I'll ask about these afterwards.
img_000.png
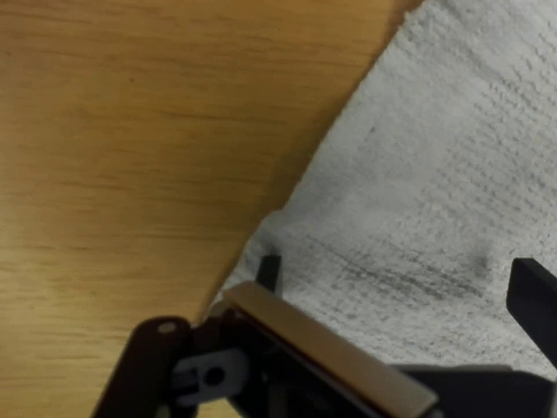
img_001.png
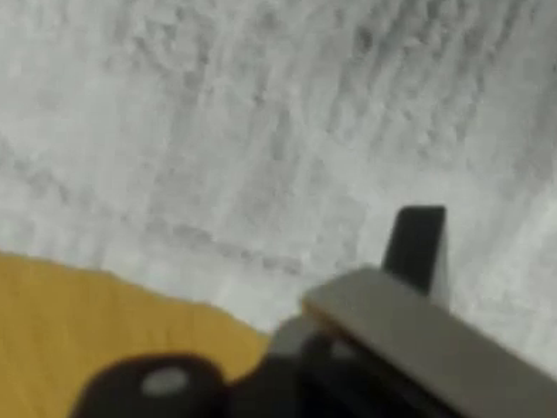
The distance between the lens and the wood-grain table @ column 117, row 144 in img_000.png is 6 in.
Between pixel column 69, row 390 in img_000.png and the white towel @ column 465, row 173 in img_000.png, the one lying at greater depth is pixel column 69, row 390 in img_000.png.
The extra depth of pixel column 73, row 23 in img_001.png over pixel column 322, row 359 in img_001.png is 3 in.
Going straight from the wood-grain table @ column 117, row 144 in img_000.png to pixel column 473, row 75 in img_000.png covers 5 in.
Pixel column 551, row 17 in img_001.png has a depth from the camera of 7 in.
